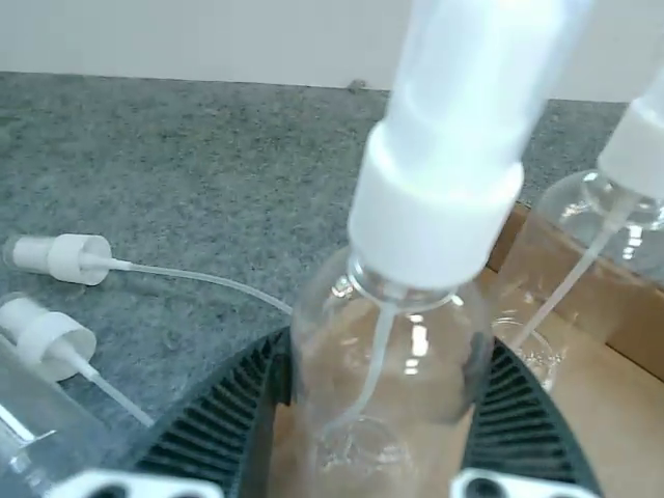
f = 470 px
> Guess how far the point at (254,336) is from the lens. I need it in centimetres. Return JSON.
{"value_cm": 20.5}
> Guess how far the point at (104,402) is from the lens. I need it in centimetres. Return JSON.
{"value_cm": 18.5}
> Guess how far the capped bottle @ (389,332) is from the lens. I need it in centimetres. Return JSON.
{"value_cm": 9.3}
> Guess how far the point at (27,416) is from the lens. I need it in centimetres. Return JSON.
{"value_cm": 18.0}
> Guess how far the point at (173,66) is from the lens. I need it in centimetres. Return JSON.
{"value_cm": 33.8}
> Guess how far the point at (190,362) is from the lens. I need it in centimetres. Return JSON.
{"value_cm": 19.7}
